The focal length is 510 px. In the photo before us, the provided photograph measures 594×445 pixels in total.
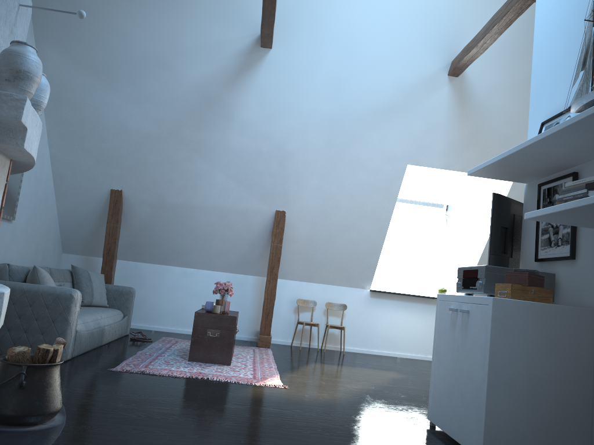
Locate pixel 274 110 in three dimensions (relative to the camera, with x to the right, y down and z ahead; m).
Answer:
(-0.28, -1.36, 6.25)

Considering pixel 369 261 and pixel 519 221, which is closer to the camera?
pixel 519 221

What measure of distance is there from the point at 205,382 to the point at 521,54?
16.1 ft

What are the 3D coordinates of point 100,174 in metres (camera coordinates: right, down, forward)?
(-2.58, -0.64, 6.75)

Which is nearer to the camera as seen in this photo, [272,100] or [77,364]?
[77,364]

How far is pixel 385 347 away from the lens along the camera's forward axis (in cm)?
774

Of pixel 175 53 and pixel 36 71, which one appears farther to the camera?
pixel 175 53

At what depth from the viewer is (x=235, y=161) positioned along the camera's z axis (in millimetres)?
6636

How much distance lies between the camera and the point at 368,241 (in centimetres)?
733

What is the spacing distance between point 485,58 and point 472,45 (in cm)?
65

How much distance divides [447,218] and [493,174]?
10700 millimetres

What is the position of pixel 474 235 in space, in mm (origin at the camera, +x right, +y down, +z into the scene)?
(2676, 197, 7769)

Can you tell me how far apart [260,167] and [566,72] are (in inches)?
154

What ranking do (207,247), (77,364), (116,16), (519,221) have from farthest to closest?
(207,247) → (116,16) → (77,364) → (519,221)

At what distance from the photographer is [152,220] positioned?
23.5 feet

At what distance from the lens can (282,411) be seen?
353 centimetres

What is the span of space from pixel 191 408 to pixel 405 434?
138cm

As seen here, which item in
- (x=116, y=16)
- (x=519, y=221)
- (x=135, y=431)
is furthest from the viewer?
(x=116, y=16)

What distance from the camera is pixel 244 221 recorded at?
23.5 feet

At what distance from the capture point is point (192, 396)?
12.0 ft

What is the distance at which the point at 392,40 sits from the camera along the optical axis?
578 cm

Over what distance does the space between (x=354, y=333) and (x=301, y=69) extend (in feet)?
13.0

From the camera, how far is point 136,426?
9.15ft
